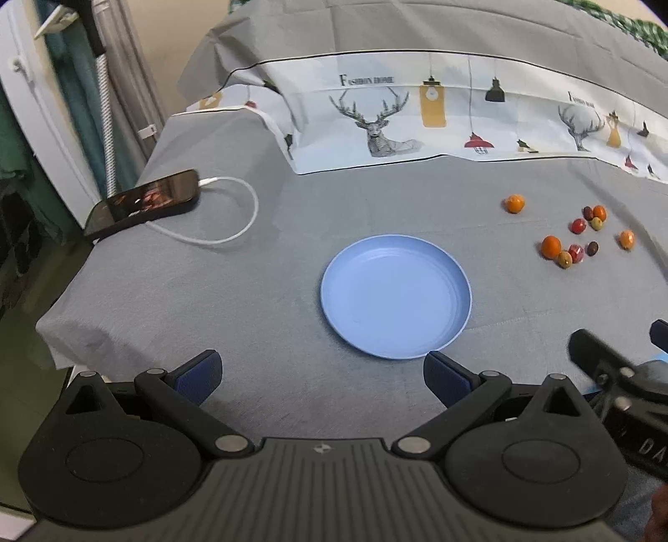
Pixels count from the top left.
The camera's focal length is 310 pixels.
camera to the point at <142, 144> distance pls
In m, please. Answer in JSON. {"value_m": 0.737}
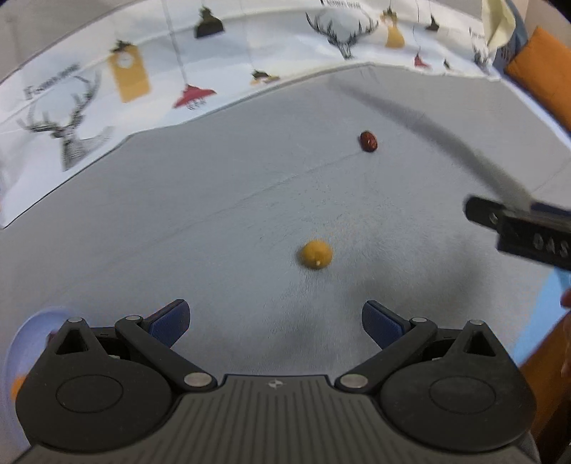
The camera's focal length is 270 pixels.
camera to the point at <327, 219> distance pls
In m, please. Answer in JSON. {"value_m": 0.277}
